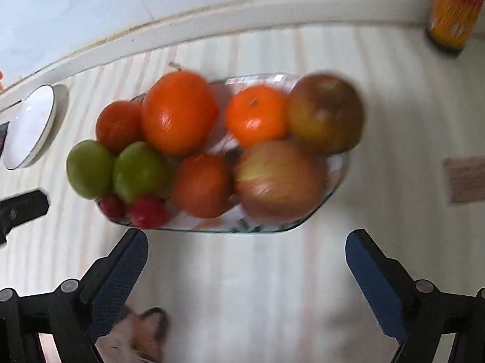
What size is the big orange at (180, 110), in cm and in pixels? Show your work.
Real span ≈ 7.4 cm
Endpoints: (154, 146), (204, 79)
Apparent span = √((204 − 154)² + (146 − 79)²) = 84 px
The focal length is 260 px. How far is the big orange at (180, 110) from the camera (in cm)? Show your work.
Depth = focal length × real span / apparent span = 260 × 7.4 / 84 = 22.9 cm
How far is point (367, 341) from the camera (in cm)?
16.7
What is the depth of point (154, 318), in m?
0.214
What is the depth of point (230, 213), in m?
0.229
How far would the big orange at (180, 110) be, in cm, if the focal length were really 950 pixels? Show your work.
Depth = focal length × real span / apparent span = 950 × 7.4 / 84 = 83.7 cm
